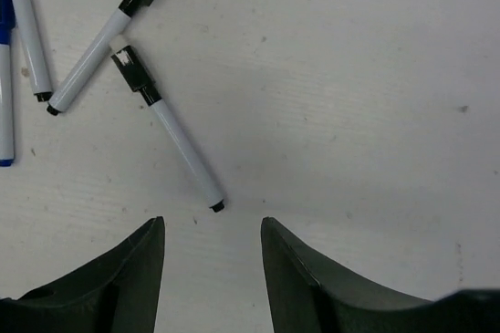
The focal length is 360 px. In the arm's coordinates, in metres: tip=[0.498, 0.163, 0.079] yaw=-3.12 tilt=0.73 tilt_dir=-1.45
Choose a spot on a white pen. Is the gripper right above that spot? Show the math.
White pen: at (131, 67)
Going straight down, the gripper lands at: (221, 177)
Error right in the picture ≈ -0.048 m
Error up in the picture ≈ 0.061 m
Picture right, in the arm's axes = (cos(yaw), sin(yaw)) = (cos(-3.12), sin(-3.12)) = (-1.000, -0.022)
Picture up, in the arm's axes = (-sin(yaw), cos(yaw)) = (0.022, -1.000)
Move = error right · picture right + error up · picture up = -0.048 · (-1.000, -0.022) + 0.061 · (0.022, -1.000) = (0.049, -0.060) m
Target = tip + move = (0.498, 0.163) + (0.049, -0.060) = (0.547, 0.103) m
Length of the move = √(0.049² + (-0.060)²) = 0.077 m
Lined up (within 0.02 m)? 0.077 ≥ 0.02, so no
